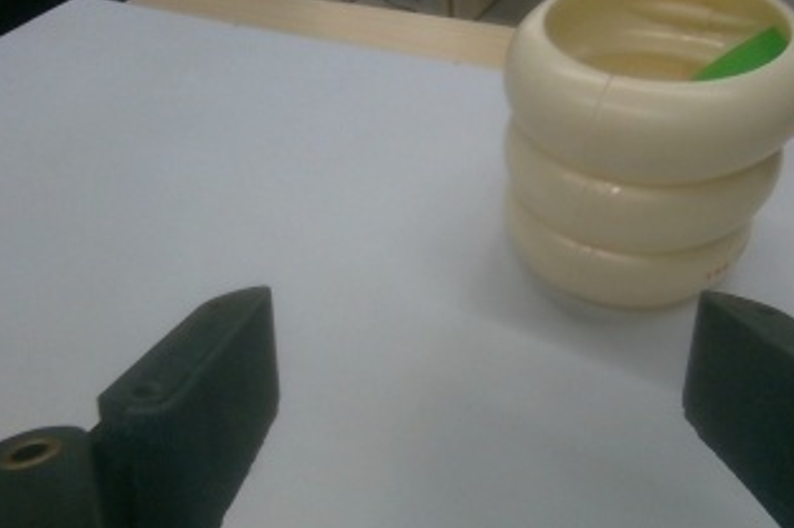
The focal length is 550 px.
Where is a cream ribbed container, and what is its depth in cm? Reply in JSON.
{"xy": [655, 138], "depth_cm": 16.1}
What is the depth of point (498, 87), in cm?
34.5
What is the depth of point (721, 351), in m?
0.09
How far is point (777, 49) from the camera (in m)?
0.18
